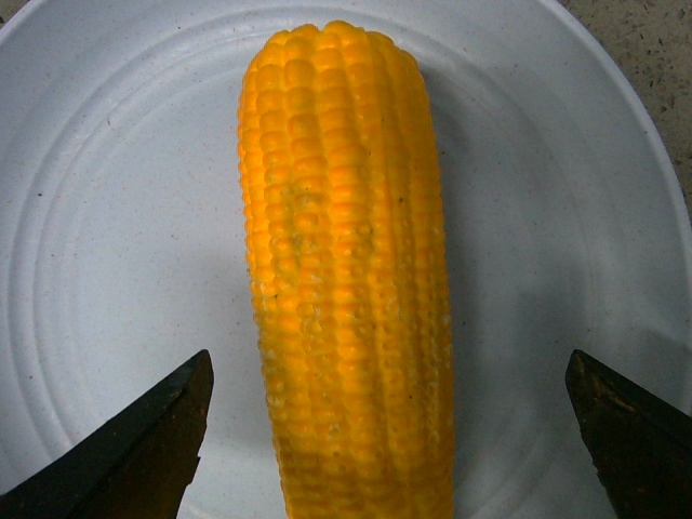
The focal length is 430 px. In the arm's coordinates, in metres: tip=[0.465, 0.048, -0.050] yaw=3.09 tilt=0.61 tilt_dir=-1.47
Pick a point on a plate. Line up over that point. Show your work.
Plate: at (123, 276)
Going straight down, the gripper lands at: (380, 361)
Offset right in the image ~ -0.085 m
Offset up in the image ~ 0.020 m
Image right, in the arm's axes = (cos(yaw), sin(yaw)) = (cos(3.09), sin(3.09)) = (-0.999, 0.052)
Image up, in the arm's axes = (-sin(yaw), cos(yaw)) = (-0.052, -0.999)
Move = offset right * image right + offset up * image up = -0.085 * (-0.999, 0.052) + 0.020 * (-0.052, -0.999) = (0.084, -0.024) m
Target = tip + move = (0.465, 0.048) + (0.084, -0.024) = (0.549, 0.024) m
Distance to move = sqrt(0.084**2 + (-0.024)**2) = 0.087 m
Lined up to begin with (within 0.02 m)? 0.087 >= 0.02, so no
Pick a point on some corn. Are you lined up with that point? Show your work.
Corn: at (340, 170)
Going straight down, the gripper lands at: (380, 361)
Offset right in the image ~ -0.008 m
Offset up in the image ~ 0.042 m
Image right, in the arm's axes = (cos(yaw), sin(yaw)) = (cos(3.09), sin(3.09)) = (-0.999, 0.052)
Image up, in the arm's axes = (-sin(yaw), cos(yaw)) = (-0.052, -0.999)
Move = offset right * image right + offset up * image up = -0.008 * (-0.999, 0.052) + 0.042 * (-0.052, -0.999) = (0.006, -0.042) m
Target = tip + move = (0.465, 0.048) + (0.006, -0.042) = (0.471, 0.006) m
Distance to move = sqrt(0.006**2 + (-0.042)**2) = 0.042 m
Lined up (within 0.02 m)? 0.042 >= 0.02, so no
